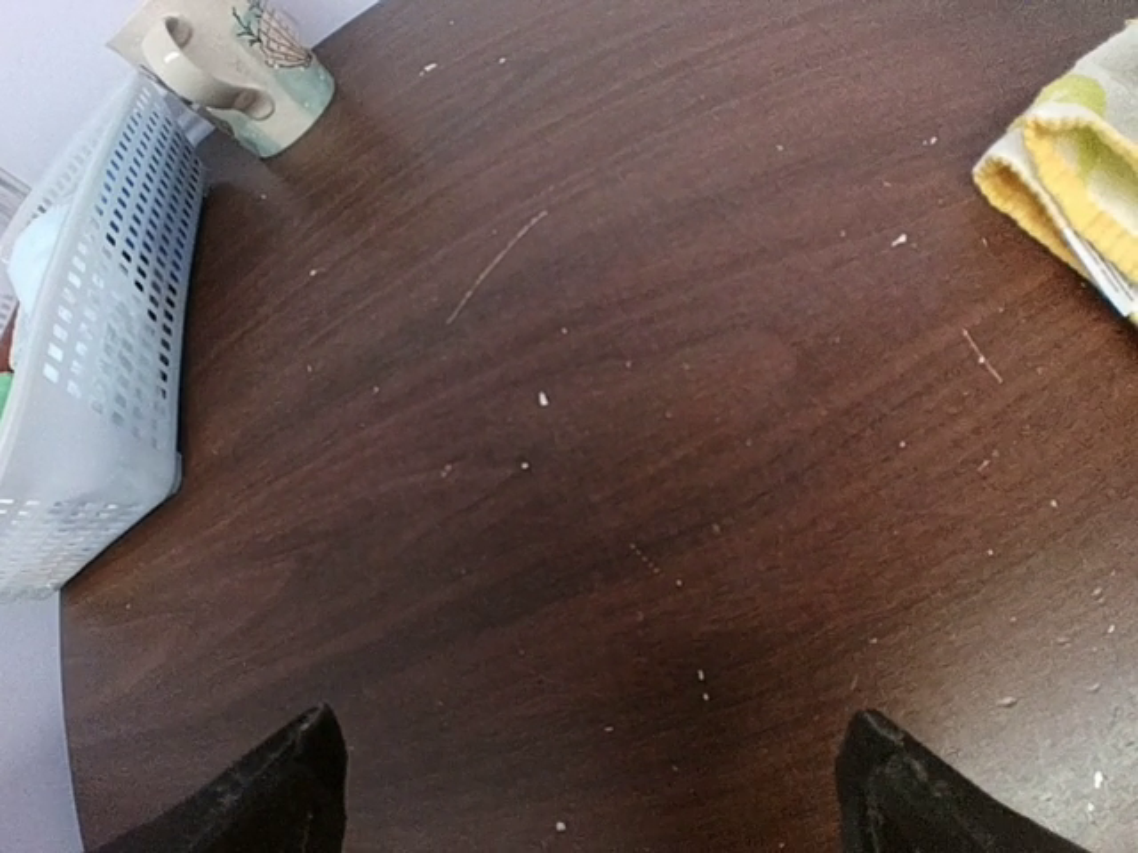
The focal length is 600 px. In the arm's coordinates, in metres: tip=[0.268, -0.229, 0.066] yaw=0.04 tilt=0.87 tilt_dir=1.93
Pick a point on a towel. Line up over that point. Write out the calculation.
Towel: at (1060, 173)
Where the gripper would land: (664, 728)
Gap right in the image ~ 0.140 m
Gap up in the image ~ 0.141 m
Image right, in the arm's axes = (cos(yaw), sin(yaw)) = (cos(0.04), sin(0.04)) = (0.999, 0.040)
Image up, in the arm's axes = (-sin(yaw), cos(yaw)) = (-0.040, 0.999)
Move = gap right * image right + gap up * image up = 0.140 * (0.999, 0.040) + 0.141 * (-0.040, 0.999) = (0.134, 0.146) m
Target = tip + move = (0.268, -0.229) + (0.134, 0.146) = (0.402, -0.083) m
Length of the move = sqrt(0.134**2 + 0.146**2) = 0.198 m
Already lined up (within 0.02 m)? 0.198 >= 0.02, so no
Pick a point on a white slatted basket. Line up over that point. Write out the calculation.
White slatted basket: at (89, 425)
Where the gripper would land: (664, 728)
Gap right in the image ~ -0.217 m
Gap up in the image ~ 0.092 m
Image right, in the arm's axes = (cos(yaw), sin(yaw)) = (cos(0.04), sin(0.04)) = (0.999, 0.040)
Image up, in the arm's axes = (-sin(yaw), cos(yaw)) = (-0.040, 0.999)
Move = gap right * image right + gap up * image up = -0.217 * (0.999, 0.040) + 0.092 * (-0.040, 0.999) = (-0.220, 0.083) m
Target = tip + move = (0.268, -0.229) + (-0.220, 0.083) = (0.048, -0.146) m
Length of the move = sqrt((-0.220)**2 + 0.083**2) = 0.235 m
Already lined up (within 0.02 m)? 0.235 >= 0.02, so no
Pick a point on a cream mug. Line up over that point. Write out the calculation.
Cream mug: at (232, 57)
Where the gripper would land: (664, 728)
Gap right in the image ~ -0.206 m
Gap up in the image ~ 0.311 m
Image right, in the arm's axes = (cos(yaw), sin(yaw)) = (cos(0.04), sin(0.04)) = (0.999, 0.040)
Image up, in the arm's axes = (-sin(yaw), cos(yaw)) = (-0.040, 0.999)
Move = gap right * image right + gap up * image up = -0.206 * (0.999, 0.040) + 0.311 * (-0.040, 0.999) = (-0.218, 0.302) m
Target = tip + move = (0.268, -0.229) + (-0.218, 0.302) = (0.050, 0.073) m
Length of the move = sqrt((-0.218)**2 + 0.302**2) = 0.372 m
Already lined up (within 0.02 m)? 0.372 >= 0.02, so no
